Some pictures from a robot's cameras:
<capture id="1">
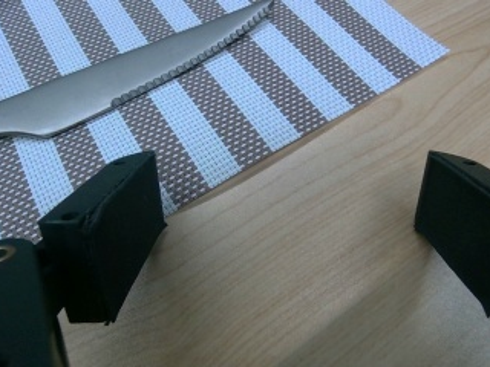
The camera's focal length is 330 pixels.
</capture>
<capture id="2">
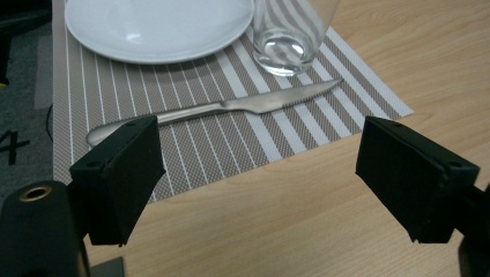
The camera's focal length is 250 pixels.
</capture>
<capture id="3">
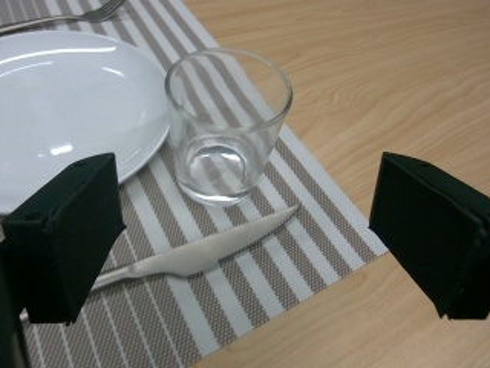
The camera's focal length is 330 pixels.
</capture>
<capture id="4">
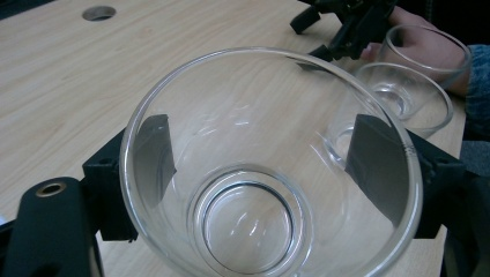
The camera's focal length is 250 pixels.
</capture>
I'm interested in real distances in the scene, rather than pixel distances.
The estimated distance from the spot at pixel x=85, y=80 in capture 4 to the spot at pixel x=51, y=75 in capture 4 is 0.043 meters.
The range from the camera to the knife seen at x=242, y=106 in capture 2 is 0.220 meters.
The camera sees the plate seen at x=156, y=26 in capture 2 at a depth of 0.279 meters.
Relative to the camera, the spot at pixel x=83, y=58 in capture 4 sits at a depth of 0.322 meters.
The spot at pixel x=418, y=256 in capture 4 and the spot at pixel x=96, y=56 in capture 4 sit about 0.410 meters from each other.
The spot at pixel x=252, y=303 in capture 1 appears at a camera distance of 0.091 meters.
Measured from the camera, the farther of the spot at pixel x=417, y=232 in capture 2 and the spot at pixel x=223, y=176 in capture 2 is the spot at pixel x=223, y=176 in capture 2.
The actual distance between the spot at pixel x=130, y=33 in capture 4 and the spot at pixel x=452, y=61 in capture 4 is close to 0.400 meters.
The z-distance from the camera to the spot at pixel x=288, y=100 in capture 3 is 0.196 meters.
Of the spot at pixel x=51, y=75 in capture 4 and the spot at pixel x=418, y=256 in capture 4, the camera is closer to the spot at pixel x=418, y=256 in capture 4.
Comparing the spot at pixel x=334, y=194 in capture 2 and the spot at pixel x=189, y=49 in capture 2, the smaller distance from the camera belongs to the spot at pixel x=334, y=194 in capture 2.
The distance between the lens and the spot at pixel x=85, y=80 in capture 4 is 0.299 meters.
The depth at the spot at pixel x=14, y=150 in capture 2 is 0.985 meters.
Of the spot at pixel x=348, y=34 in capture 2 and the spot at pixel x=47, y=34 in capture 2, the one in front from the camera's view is the spot at pixel x=348, y=34 in capture 2.
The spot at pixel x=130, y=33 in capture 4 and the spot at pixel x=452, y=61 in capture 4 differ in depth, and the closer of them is the spot at pixel x=452, y=61 in capture 4.
